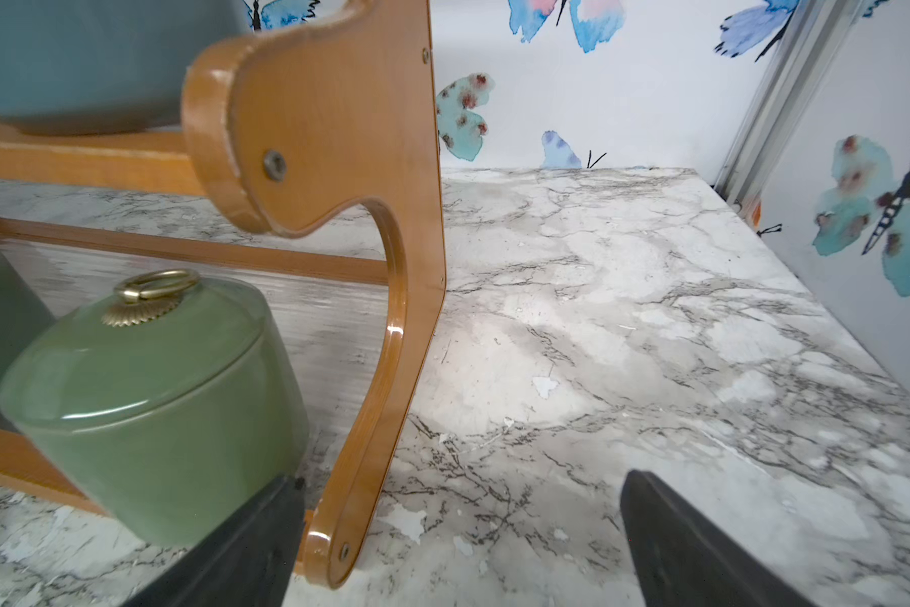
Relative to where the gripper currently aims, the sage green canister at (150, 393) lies 3.7 in left and 0.8 in up.
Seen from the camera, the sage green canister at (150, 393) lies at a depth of 3.9 in.
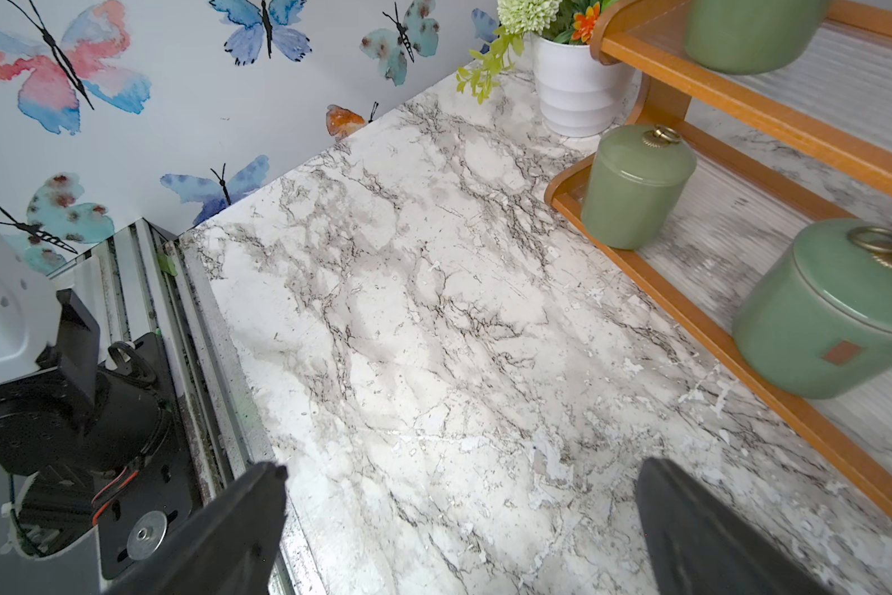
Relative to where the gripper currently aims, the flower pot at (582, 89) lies 5.1 in right and 2.8 in up.
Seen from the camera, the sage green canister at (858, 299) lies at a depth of 8.0 in.
